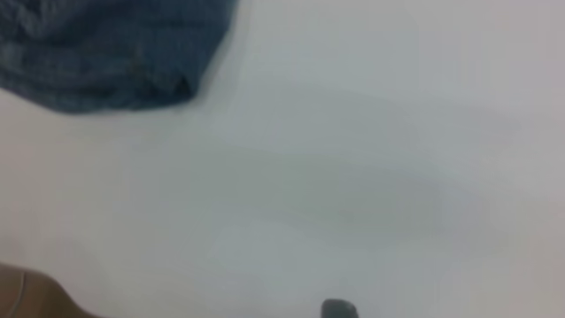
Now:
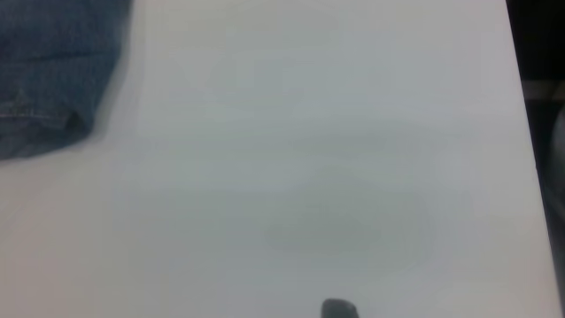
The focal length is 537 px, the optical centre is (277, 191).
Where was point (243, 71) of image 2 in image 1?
[340, 59]
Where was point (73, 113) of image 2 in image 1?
[182, 79]
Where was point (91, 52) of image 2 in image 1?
[204, 24]
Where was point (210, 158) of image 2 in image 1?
[300, 136]
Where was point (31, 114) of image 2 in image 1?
[146, 75]
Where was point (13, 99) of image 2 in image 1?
[131, 59]
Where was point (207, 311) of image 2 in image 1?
[282, 273]
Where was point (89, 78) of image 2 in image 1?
[200, 48]
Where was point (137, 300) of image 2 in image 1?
[222, 254]
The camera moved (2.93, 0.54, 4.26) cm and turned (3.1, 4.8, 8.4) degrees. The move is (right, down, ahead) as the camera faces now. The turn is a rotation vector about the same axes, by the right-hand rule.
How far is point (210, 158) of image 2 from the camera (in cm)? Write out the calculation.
In image 1: (300, 136)
Lens distortion: small
Without the rotation = (300, 136) rotated by (-3.1, -4.8, -8.4) degrees = (249, 166)
Parallax in x = 249 - 210 = 39 px
Pixels from centre = 249 - 277 = -28 px
Depth = (focal length * move right - pixels from centre * move ahead) / parallax = (537 * 2.93 - (-28) * 4.26) / 39 = (1573.41 - (-119.28)) / 39 = 1692.69 / 39 = 43.4 cm
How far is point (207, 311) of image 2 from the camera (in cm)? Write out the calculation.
In image 1: (282, 273)
Lens distortion: small
Without the rotation = (282, 273) rotated by (-3.1, -4.8, -8.4) degrees = (251, 305)
Parallax in x = 251 - 207 = 44 px
Pixels from centre = 251 - 277 = -26 px
Depth = (focal length * move right - pixels from centre * move ahead) / parallax = (537 * 2.93 - (-26) * 4.26) / 44 = (1573.41 - (-110.76)) / 44 = 1684.17 / 44 = 38.3 cm
